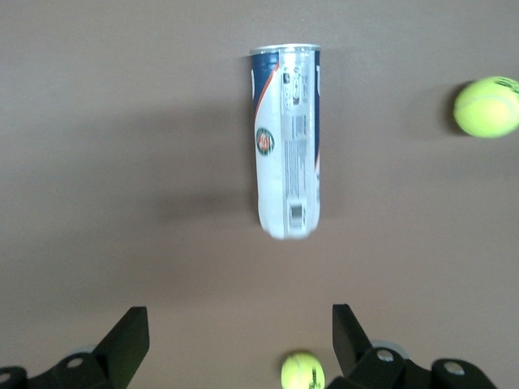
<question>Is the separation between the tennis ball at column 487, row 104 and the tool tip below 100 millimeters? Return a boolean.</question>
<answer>false</answer>
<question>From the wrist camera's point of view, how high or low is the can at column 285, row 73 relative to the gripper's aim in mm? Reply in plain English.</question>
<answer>160 millimeters up relative to the gripper axis.</answer>
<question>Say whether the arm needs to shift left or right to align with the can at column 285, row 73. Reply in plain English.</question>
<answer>Easy: right.</answer>
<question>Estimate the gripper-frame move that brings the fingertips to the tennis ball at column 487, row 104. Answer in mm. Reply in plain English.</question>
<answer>Shift 256 millimeters right, 137 millimeters up and 186 millimeters forward.</answer>
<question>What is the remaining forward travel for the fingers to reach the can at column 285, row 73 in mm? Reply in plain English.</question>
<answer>That'd be 155 millimeters.</answer>
